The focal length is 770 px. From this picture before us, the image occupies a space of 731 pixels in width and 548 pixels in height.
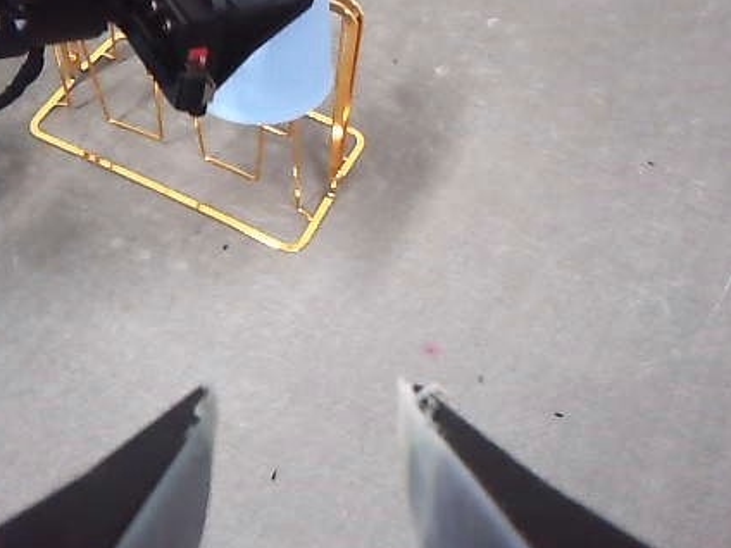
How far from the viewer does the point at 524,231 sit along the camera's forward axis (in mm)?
576

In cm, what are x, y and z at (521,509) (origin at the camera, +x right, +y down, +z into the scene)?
(1.8, 2.7, 9.2)

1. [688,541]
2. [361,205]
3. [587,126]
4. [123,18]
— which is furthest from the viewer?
[587,126]

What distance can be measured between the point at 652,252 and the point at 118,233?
1.257ft

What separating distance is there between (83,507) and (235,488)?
0.379 meters

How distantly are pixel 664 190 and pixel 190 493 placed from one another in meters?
0.576

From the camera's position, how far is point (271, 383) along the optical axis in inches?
19.15

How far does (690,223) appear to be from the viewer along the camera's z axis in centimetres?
60.1

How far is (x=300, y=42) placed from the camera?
37.6 cm

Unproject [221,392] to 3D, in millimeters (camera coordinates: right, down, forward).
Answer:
(-89, 73, 478)

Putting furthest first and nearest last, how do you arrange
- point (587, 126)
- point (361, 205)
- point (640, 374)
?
point (587, 126) → point (361, 205) → point (640, 374)

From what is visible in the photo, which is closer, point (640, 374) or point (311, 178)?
point (640, 374)

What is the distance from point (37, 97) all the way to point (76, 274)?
16.4cm

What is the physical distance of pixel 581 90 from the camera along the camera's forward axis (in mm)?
662

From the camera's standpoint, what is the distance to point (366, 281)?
0.535 m

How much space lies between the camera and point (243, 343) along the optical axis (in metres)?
0.498

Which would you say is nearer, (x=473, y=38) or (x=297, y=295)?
(x=297, y=295)

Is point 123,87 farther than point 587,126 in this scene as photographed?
No

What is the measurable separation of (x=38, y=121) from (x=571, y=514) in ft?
1.834

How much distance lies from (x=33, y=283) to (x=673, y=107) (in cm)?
52.2

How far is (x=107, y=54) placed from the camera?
0.610 m

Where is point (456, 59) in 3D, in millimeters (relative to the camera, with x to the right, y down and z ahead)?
(77, -182, 661)

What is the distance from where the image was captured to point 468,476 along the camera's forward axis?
9.9cm
